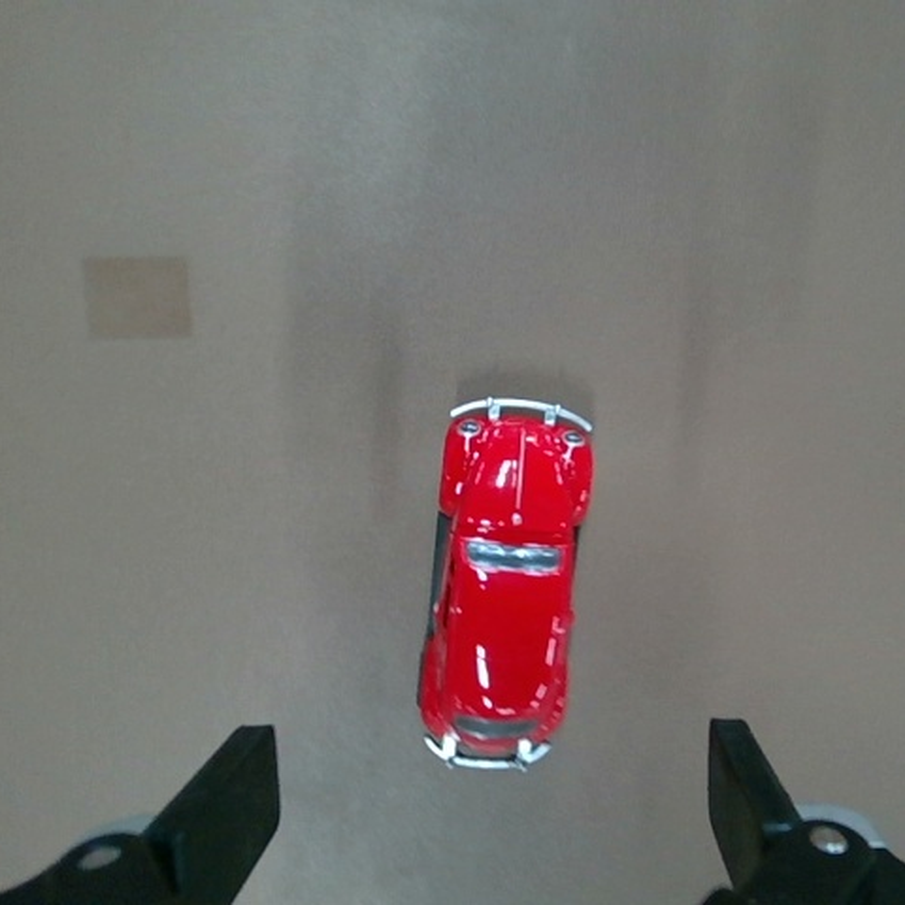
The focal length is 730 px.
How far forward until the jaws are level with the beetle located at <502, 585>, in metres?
0.044 m
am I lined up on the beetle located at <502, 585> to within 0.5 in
No
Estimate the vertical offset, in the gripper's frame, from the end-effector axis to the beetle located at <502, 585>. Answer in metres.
Up 0.023 m
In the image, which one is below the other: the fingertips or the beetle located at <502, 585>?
The fingertips
